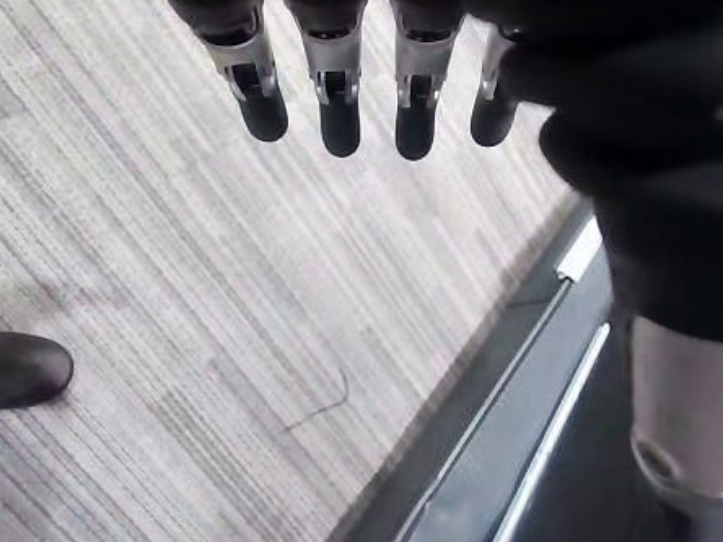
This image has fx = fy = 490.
The segment joining the surface at 642,438 and the surface at 500,272 has a length of 0.794 m.
The segment joining the surface at 148,124 and the surface at 64,240 has a length of 0.160 m.
The segment joining the surface at 696,371 and the surface at 235,282 has a length of 0.565 m.
